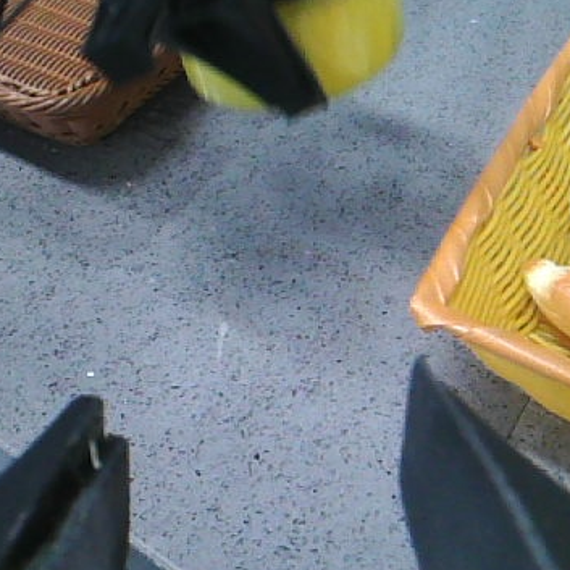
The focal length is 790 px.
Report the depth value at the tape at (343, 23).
Approximately 0.33 m.

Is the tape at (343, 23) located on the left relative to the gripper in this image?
No.

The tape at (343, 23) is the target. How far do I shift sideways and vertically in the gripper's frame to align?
Right by 0.04 m and up by 0.04 m.

